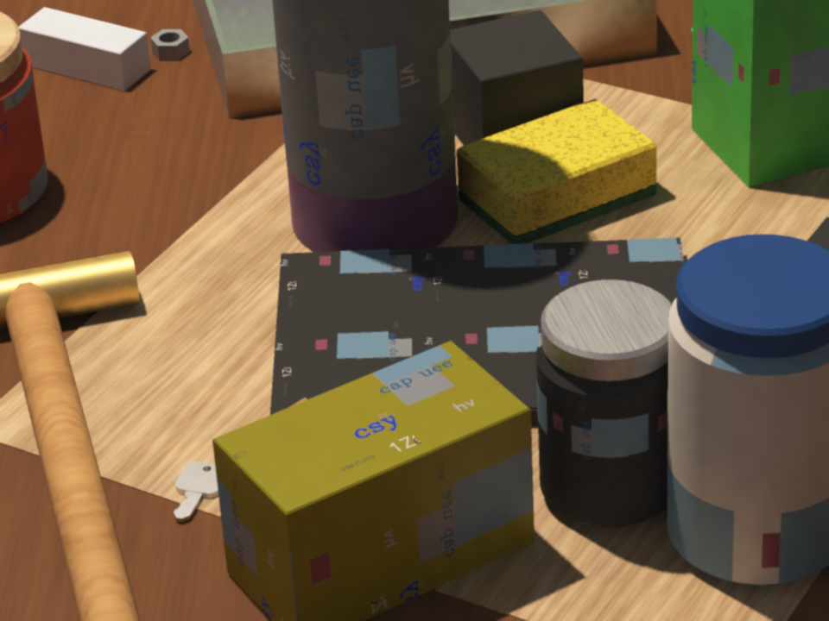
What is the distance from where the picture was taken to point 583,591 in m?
1.213

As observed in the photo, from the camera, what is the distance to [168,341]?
4.531 ft

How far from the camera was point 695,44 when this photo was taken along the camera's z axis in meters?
1.488

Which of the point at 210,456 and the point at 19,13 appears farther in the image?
the point at 19,13

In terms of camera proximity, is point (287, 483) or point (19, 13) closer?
point (287, 483)

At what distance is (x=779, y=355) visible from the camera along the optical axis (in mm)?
1135

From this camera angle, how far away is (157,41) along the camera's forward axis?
1.611 metres

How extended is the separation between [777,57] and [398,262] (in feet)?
0.733

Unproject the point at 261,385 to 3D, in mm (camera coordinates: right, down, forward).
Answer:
(-74, 36, 1348)

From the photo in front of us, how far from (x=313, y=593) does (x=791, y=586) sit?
0.688 feet

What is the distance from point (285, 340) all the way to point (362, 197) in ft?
0.303

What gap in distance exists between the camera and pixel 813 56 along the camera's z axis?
1440 mm

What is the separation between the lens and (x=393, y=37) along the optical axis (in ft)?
4.447

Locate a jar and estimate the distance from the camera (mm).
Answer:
[604,403], 1200 mm

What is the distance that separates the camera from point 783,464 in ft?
3.819

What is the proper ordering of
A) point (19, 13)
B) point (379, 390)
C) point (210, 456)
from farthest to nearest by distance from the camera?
point (19, 13), point (210, 456), point (379, 390)

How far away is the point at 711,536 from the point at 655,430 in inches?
2.11

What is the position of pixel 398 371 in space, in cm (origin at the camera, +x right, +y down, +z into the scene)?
(-0.7, 2.7, 122.3)

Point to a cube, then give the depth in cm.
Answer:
(511, 74), 146.6 cm
